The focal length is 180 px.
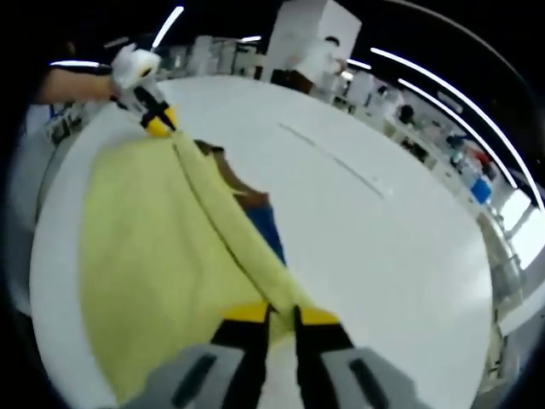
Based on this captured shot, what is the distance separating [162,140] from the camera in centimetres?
23.7

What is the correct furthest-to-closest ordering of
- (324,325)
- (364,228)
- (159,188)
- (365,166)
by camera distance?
(365,166) → (364,228) → (159,188) → (324,325)

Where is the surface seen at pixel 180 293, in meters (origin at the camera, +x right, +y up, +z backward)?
(-0.071, -0.053, -0.108)

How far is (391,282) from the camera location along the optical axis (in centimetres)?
16.1

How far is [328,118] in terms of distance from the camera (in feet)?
1.870

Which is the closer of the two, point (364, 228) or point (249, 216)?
point (249, 216)

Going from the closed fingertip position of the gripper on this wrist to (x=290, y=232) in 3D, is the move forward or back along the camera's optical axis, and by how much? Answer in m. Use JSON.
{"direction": "forward", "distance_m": 0.049}

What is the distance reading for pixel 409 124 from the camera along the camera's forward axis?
3405mm

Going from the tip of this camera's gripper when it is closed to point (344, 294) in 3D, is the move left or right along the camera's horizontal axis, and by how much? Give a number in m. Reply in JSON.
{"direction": "right", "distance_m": 0.047}

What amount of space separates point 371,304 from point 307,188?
0.160 m

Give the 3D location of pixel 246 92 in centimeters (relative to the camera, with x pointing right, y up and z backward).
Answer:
(-14.8, 57.5, -64.3)

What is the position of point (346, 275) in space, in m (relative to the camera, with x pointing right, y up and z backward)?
(0.064, -0.052, -0.157)

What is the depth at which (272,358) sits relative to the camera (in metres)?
0.098

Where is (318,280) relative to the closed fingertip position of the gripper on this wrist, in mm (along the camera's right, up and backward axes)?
(23, 3, -20)

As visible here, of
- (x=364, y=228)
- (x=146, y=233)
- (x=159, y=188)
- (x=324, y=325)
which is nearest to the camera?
(x=324, y=325)

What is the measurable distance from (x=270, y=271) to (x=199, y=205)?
9.6 centimetres

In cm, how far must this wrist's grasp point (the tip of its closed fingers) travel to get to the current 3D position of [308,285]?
2.0

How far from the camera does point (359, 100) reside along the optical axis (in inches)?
68.63

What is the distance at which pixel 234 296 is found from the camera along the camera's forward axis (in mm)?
117

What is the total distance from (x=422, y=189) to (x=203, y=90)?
90.8cm

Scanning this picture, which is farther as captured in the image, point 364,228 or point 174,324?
point 364,228

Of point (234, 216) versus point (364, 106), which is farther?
point (364, 106)

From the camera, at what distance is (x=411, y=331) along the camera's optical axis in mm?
123

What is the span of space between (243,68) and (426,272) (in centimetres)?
660.1

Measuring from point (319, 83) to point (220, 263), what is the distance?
2882 millimetres

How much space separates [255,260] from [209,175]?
0.114 meters

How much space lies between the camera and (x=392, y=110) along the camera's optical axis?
1.642 meters
